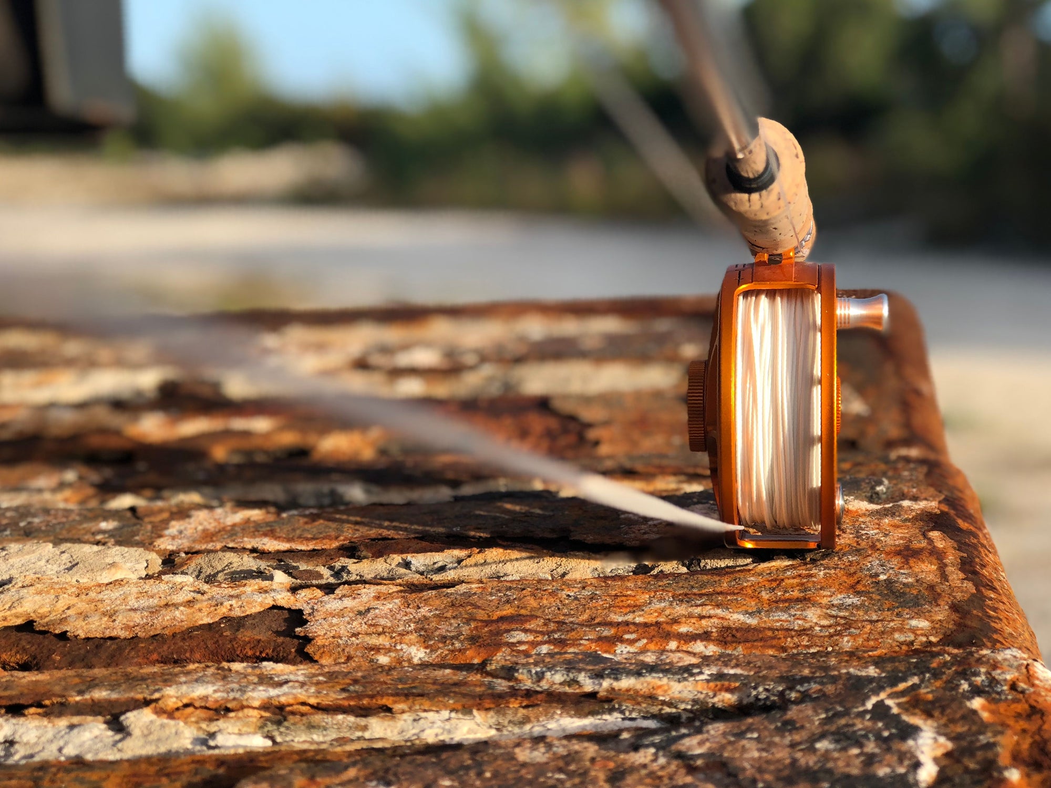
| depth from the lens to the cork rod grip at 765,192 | 18.3 inches |
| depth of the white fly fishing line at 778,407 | 19.7 inches |
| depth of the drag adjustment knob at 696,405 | 20.5 inches |
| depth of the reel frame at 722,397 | 19.3 inches |
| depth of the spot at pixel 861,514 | 21.3 inches |
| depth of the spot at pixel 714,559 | 20.2 inches |
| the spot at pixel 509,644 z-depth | 18.1 inches |
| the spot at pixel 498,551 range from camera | 20.7 inches |
